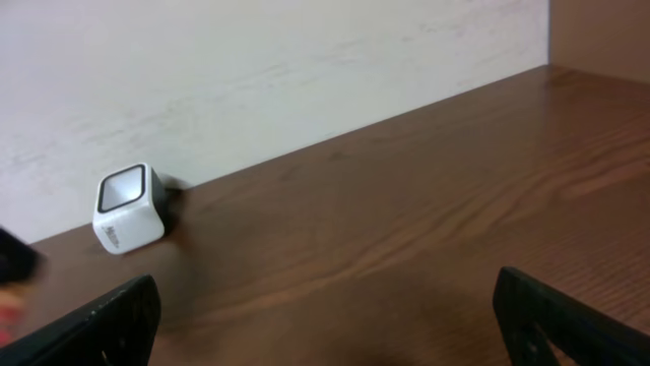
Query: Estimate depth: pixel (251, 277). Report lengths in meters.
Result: Roughly 0.362 meters.
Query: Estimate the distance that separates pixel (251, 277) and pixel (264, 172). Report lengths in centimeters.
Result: It's about 24.1 centimeters.
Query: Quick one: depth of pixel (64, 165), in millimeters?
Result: Pixel (64, 165) sits about 552 millimeters away.
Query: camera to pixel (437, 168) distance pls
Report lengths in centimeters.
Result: Looks like 43.1 centimeters.
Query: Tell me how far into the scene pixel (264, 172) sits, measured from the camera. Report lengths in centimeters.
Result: Depth: 57.0 centimeters.
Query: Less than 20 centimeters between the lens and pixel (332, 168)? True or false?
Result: False
